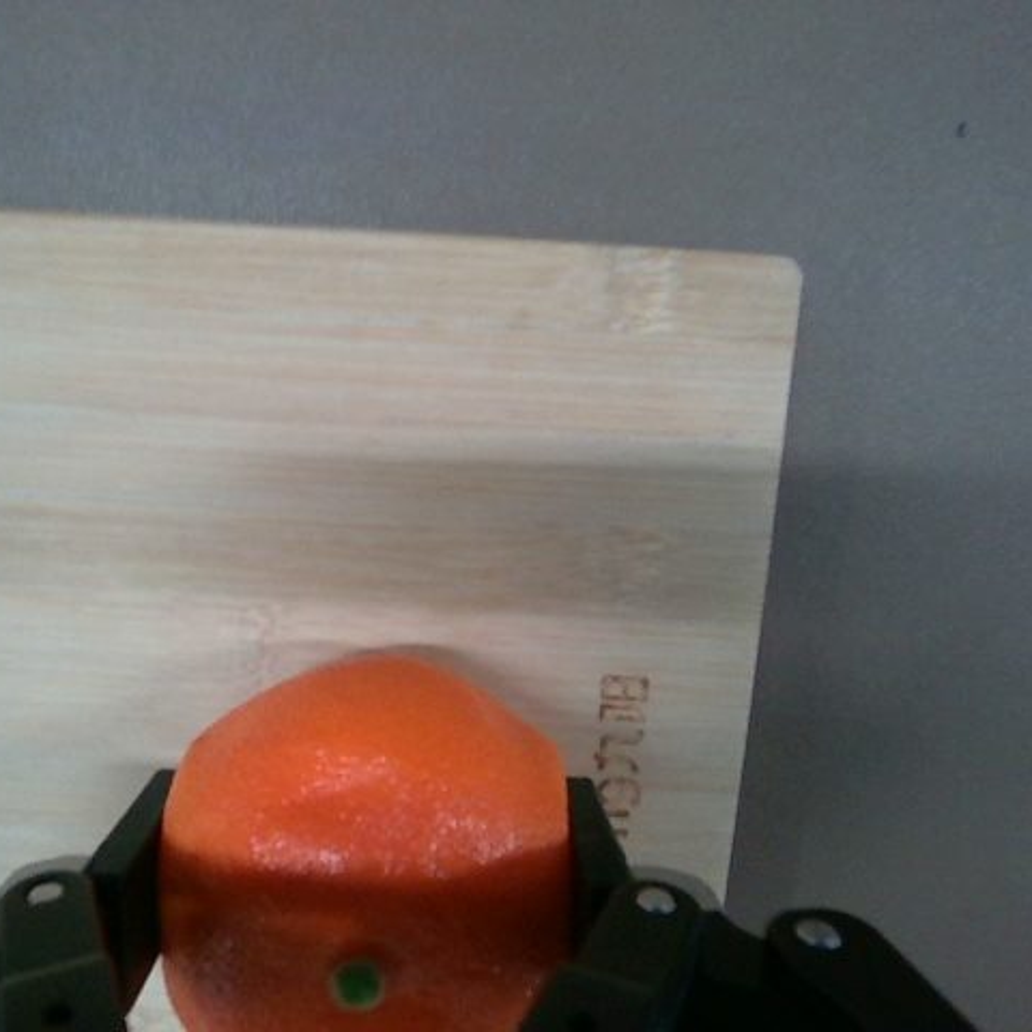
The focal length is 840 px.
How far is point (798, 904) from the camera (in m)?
0.195
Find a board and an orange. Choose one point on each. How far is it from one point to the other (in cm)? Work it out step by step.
Board: at (250, 407), depth ≈ 16.3 cm
Orange: at (364, 764), depth ≈ 12.8 cm
Difference across the image ≈ 6.5 cm
Depth difference = 16.3 − 12.8 = 3.5 cm
Total distance = √(difference across the image² + depth difference²) = √(6.5² + 3.5²) = 7.4 cm
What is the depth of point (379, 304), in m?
0.160
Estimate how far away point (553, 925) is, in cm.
12.9
